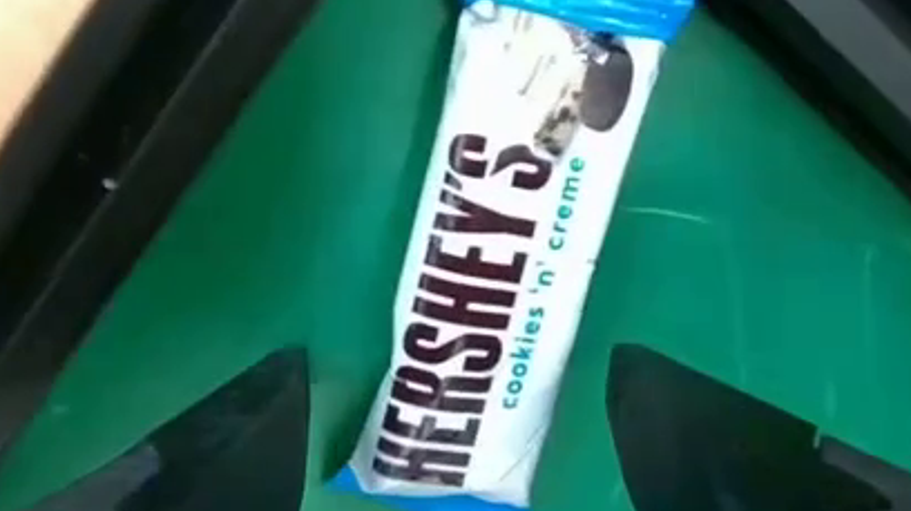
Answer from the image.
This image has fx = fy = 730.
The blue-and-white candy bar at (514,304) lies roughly 1.2 centimeters from the fingertips.
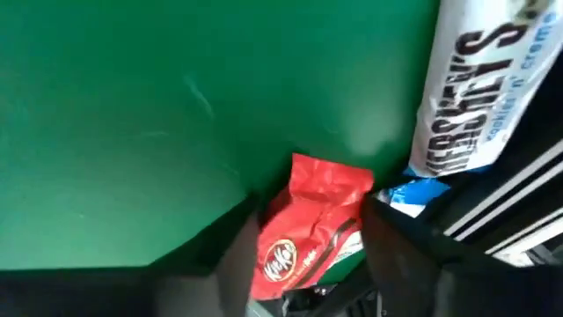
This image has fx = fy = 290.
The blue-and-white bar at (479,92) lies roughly 6.4 centimeters from the fingertips.
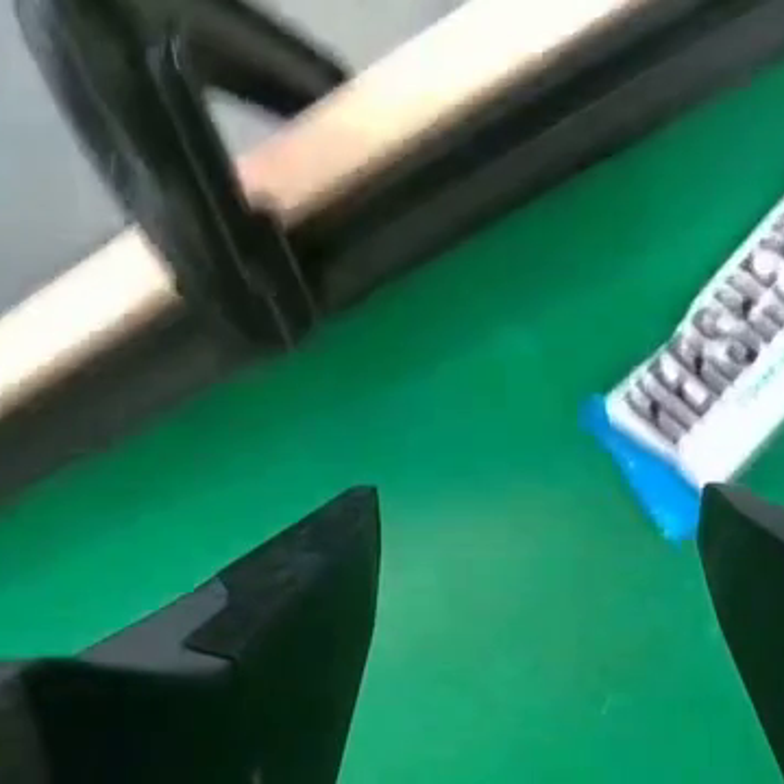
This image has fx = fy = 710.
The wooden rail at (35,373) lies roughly 14.8 centimeters from the fingertips.
